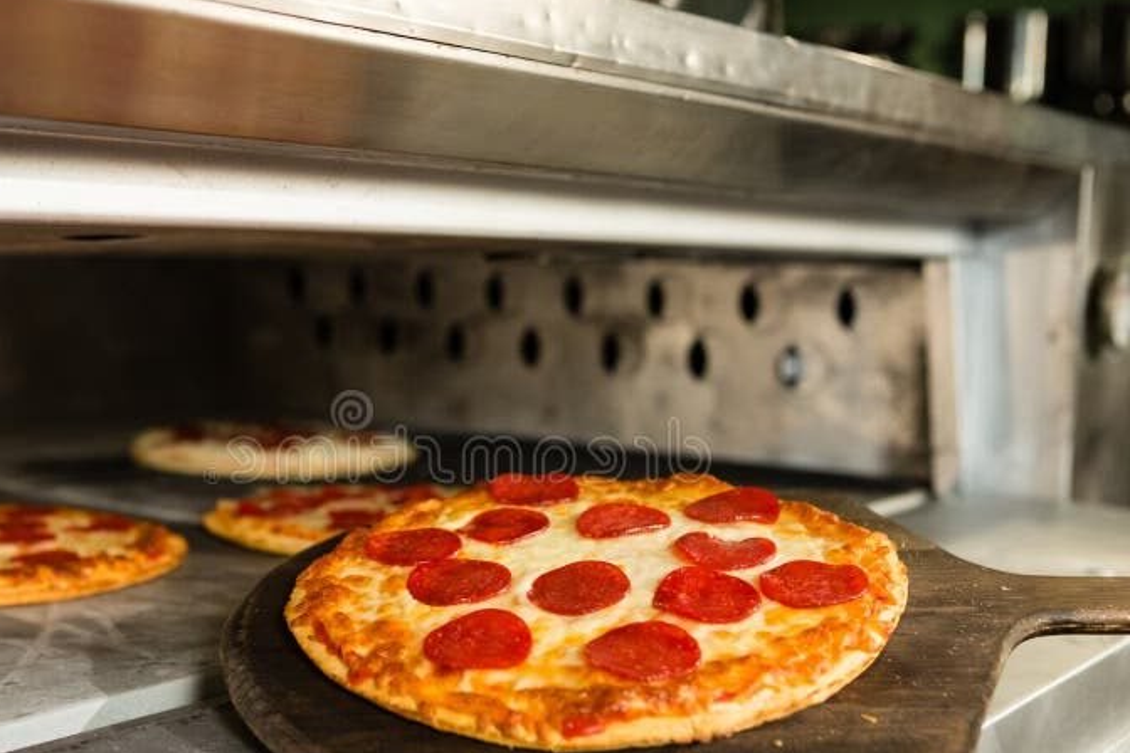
Guess how far the small cheese pizza near (602,610) is from the lens. Give it in m.
Its depth is about 0.805 metres.

Guess how far the pizza crust near (569,688) is from the lens. Give it in m.
Its depth is about 0.736 metres.

Guess how far the perforated metal panel near (609,352) is from the lens. Give it in m.
Its depth is about 1.501 metres.

Guess how far the pepperoni slice near (644,652) is from the lens. Give it in m.
Its depth is about 0.750 metres.

Guess how far the spot at pixel (683,360) is from the lens. Give it in m.
Its depth is about 1.438 metres.

Guess how far the spot at pixel (651,22) is from the lens. Give it in m.
Its depth is about 0.867 metres.

Distance, the small cheese pizza near (602,610) to the pepperoni slice near (644,652)? Give it in m.
Roughly 0.058 metres.

